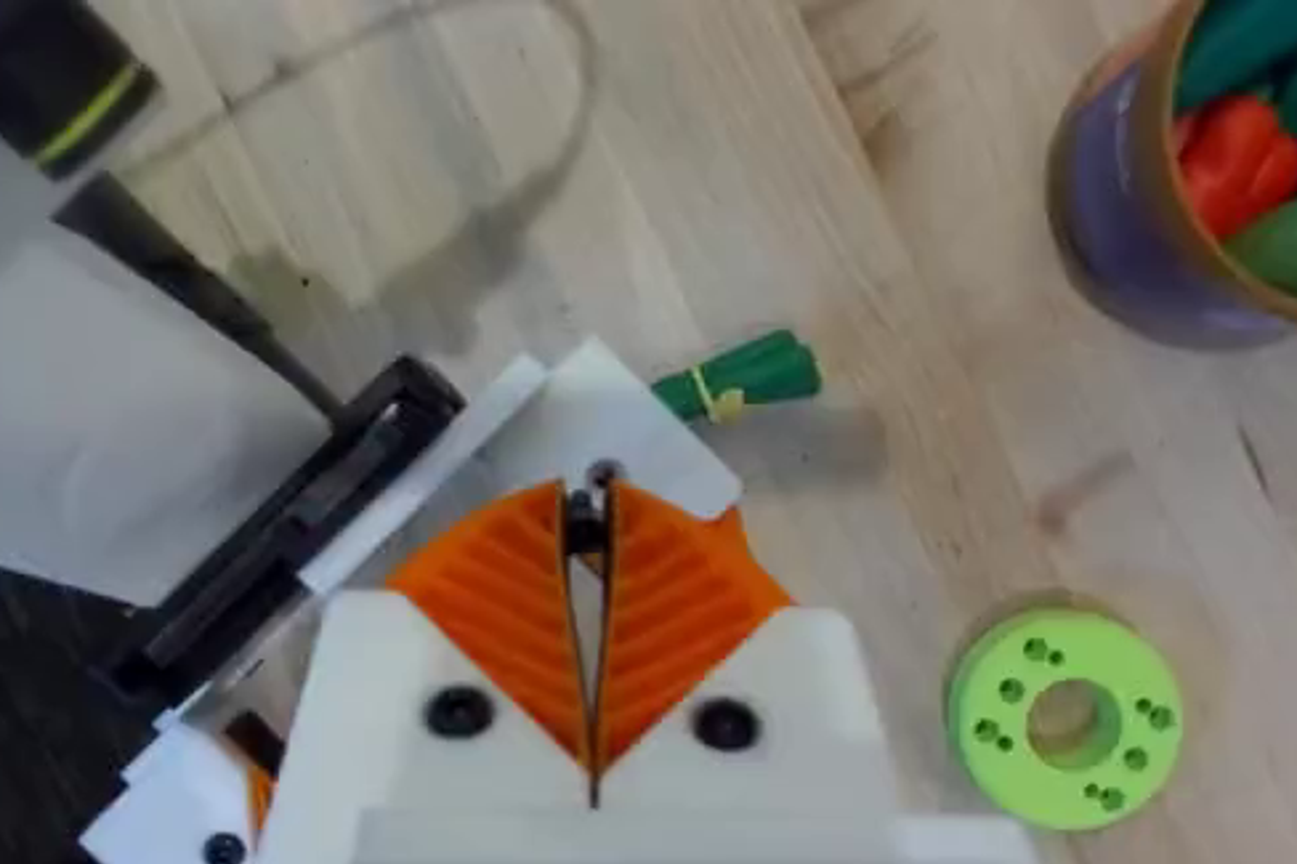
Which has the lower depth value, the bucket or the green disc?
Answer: the bucket
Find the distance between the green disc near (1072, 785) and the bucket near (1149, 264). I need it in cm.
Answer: roughly 20.6 centimetres
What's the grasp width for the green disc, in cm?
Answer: roughly 9.2 centimetres
